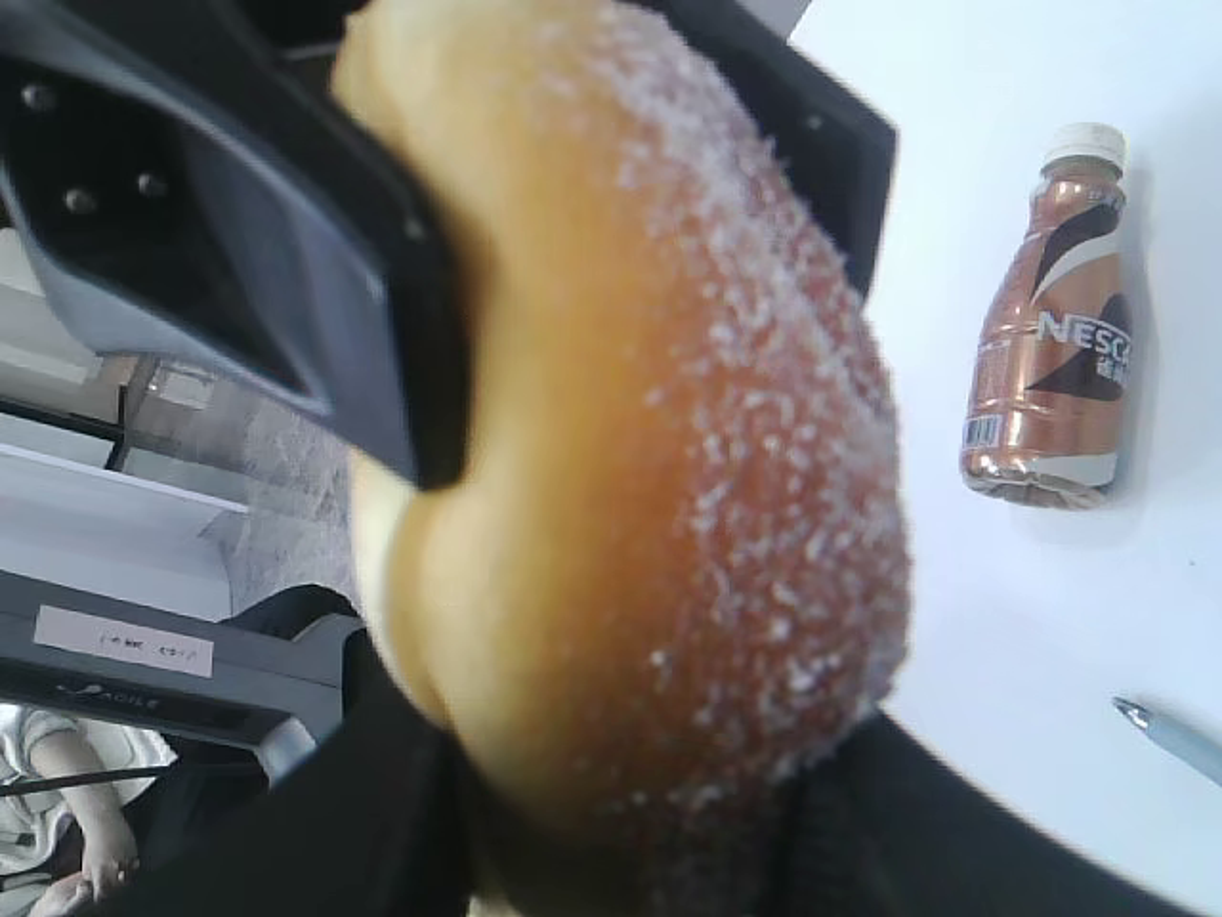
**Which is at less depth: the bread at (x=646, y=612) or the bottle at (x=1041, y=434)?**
The bread

